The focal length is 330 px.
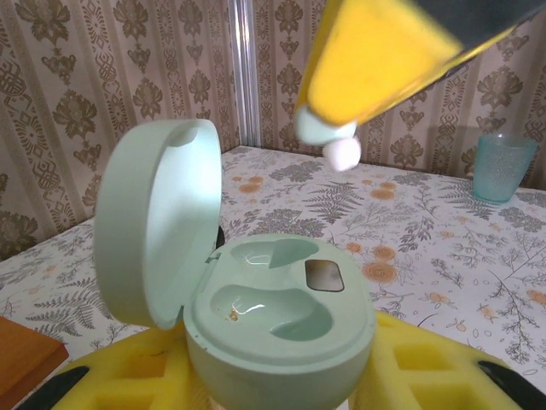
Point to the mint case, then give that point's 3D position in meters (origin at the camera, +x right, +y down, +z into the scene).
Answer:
(281,320), at (0.001, 0.024, 0.068)

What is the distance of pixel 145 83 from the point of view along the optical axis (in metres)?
0.602

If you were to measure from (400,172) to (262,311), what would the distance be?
2.135 ft

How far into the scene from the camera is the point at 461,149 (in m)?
0.657

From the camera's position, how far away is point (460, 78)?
60.7 cm

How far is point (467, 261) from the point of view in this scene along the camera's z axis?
406 millimetres

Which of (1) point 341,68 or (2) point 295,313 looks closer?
(2) point 295,313

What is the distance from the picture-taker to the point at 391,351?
0.209 ft

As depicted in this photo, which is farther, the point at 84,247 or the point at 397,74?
the point at 84,247

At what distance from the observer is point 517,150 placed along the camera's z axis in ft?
1.566

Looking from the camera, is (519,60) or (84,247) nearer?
(84,247)

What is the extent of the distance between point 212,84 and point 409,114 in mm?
435

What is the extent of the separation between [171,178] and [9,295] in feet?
1.412

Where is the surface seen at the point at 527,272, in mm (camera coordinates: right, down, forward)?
(294, 78, 384)

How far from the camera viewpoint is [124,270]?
0.163 feet

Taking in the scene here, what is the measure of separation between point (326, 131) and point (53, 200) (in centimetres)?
53.1

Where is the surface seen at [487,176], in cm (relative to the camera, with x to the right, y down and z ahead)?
(33.5, -4.6, 52.1)

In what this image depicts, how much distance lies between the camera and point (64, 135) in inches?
19.56
